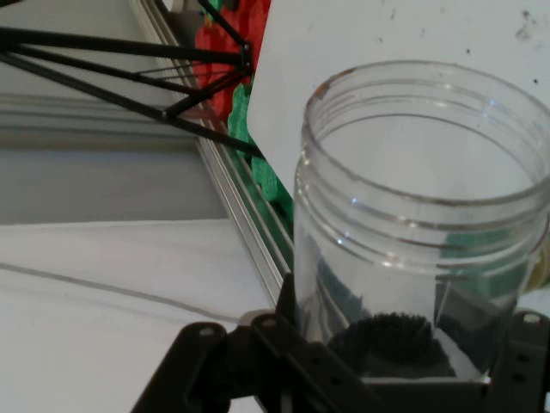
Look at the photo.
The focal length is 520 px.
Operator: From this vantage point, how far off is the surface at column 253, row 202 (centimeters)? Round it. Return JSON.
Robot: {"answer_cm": 90}
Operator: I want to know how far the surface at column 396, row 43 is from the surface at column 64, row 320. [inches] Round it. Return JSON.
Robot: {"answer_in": 21}
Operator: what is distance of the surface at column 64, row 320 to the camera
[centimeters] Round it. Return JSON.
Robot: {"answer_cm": 69}
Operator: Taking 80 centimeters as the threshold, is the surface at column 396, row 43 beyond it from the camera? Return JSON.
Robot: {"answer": false}
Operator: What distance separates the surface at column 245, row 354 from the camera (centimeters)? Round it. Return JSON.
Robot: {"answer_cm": 14}
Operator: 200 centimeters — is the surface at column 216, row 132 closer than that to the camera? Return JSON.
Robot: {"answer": true}
